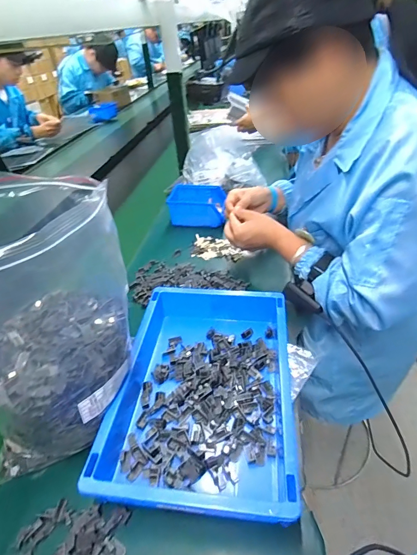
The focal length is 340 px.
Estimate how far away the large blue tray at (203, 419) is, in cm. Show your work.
Edges: (192, 288), (192, 513)
Physical size ~ 29.5 cm
Apparent size = 513 - 288 = 225 px
Distance from the camera = focal length * physical size / apparent size = 340 * 29.5 / 225 = 44.6 cm
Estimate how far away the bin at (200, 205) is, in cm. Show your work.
Edges: (166, 202), (225, 202)
Physical size ~ 15.0 cm
Apparent size = 225 - 166 = 59 px
Distance from the camera = focal length * physical size / apparent size = 340 * 15.0 / 59 = 86.4 cm
